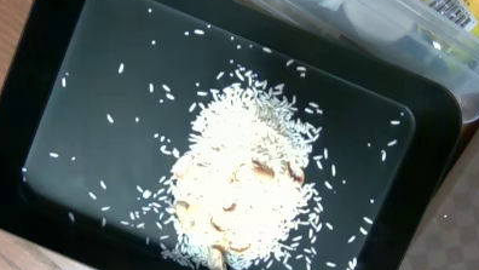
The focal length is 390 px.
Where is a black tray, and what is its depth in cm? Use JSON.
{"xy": [114, 6], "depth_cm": 27.5}
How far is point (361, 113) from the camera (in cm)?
27.4
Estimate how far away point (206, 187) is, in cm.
27.7
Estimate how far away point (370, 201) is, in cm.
27.9
